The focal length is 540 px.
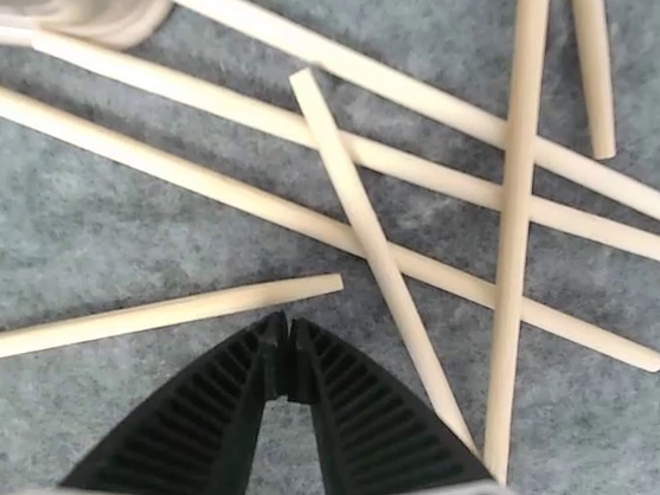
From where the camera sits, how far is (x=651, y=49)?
0.12 metres

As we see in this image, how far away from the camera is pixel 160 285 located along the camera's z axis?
0.12 m

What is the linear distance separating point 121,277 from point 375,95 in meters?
0.07

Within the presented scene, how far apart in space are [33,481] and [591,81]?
0.517 ft

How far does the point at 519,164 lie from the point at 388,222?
3.0cm

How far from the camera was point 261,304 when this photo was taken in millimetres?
120

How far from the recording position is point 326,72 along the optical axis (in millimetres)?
113

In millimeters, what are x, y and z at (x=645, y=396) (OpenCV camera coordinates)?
(82, 38, 143)

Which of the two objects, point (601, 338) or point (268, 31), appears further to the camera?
point (601, 338)

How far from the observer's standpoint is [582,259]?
13.1 cm

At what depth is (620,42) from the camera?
119 mm

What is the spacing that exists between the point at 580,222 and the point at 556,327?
26mm

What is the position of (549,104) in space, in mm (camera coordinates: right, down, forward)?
(48, -32, 121)

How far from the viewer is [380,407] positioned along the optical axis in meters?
0.09

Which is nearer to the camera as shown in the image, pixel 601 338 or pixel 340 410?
pixel 340 410

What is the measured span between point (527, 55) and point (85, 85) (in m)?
0.09

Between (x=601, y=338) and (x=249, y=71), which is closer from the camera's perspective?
(x=249, y=71)

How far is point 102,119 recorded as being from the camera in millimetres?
110

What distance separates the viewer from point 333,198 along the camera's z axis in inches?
4.72

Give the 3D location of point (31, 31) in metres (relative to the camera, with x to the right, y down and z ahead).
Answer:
(-0.058, -0.042, 0.102)
